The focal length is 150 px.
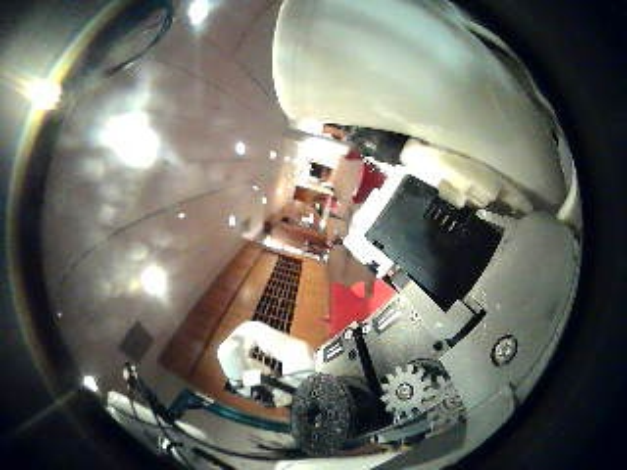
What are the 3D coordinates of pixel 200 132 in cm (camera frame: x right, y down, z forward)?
(-164.5, -145.9, 158.6)

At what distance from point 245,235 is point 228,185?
1902 millimetres

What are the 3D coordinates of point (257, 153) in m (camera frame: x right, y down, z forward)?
(-1.394, -1.965, 3.390)

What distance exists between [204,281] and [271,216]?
11.689 ft

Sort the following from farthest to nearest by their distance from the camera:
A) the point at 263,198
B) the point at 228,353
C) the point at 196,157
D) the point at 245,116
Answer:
the point at 263,198
the point at 245,116
the point at 196,157
the point at 228,353

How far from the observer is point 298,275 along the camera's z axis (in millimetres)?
4194

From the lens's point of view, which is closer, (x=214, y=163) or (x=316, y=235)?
(x=214, y=163)

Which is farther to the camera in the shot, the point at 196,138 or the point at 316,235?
the point at 316,235

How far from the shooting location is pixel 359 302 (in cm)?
118.8

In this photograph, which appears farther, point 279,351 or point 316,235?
point 316,235

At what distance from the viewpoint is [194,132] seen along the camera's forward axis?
1484 millimetres

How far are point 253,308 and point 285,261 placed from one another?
6.117 feet

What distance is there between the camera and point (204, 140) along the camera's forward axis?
1.73 meters

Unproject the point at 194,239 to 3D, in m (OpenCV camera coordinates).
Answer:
(-2.146, 0.160, 2.275)

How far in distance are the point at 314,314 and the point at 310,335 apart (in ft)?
1.82

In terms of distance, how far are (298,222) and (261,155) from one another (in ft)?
10.62

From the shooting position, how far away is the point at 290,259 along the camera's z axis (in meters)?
4.71

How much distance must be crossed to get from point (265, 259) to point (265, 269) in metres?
0.41

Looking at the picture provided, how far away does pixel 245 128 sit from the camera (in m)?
2.55

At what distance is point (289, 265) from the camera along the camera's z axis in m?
4.45

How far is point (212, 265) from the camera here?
3037mm

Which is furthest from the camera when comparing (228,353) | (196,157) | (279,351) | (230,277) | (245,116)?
(230,277)

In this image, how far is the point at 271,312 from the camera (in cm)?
301.0
